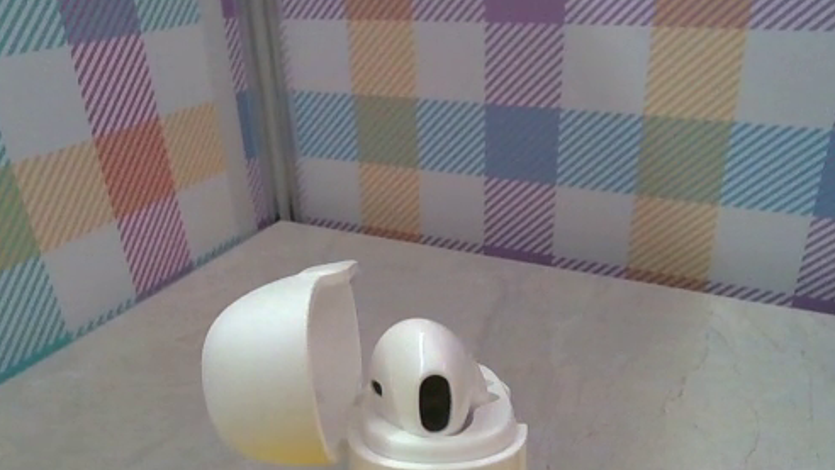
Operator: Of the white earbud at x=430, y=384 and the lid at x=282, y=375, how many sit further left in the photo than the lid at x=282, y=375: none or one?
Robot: None.
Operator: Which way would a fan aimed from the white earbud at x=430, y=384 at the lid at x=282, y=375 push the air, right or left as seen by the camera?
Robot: Left.
